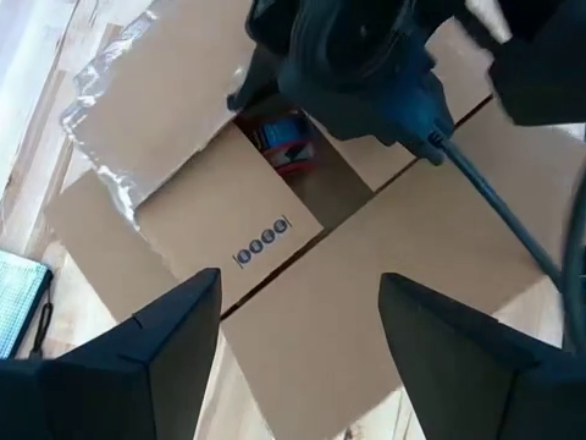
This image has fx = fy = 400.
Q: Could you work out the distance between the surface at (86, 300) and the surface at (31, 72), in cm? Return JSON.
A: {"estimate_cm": 26.2}
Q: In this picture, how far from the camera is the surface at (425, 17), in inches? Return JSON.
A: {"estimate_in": 6.9}
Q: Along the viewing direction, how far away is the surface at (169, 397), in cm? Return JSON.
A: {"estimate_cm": 6.8}
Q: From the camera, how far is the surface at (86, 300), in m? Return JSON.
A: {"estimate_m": 0.368}
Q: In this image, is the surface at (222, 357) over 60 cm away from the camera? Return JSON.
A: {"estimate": false}
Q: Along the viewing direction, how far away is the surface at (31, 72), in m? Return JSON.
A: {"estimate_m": 0.415}
